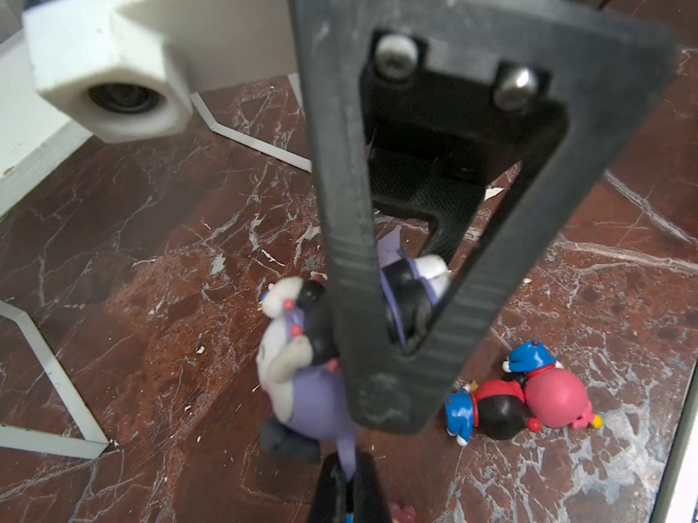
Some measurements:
distance from camera to the point at (140, 173)?
[A] 44.3 centimetres
[B] 96.9 centimetres
[A] 44.3 centimetres
Distance between the point at (643, 437) and the point at (633, 351) please
[A] 0.9 centimetres
[B] 2.6 centimetres
[C] 4.5 centimetres
[D] 1.5 centimetres
[C] 4.5 centimetres
Checking: how far is the point at (675, 453) from my camera right now?
[A] 12.0 centimetres
[B] 26.5 centimetres
[C] 17.8 centimetres
[C] 17.8 centimetres
distance from camera to the point at (633, 351)?
[A] 5.9 centimetres
[B] 20.6 centimetres
[C] 11.0 centimetres
[B] 20.6 centimetres
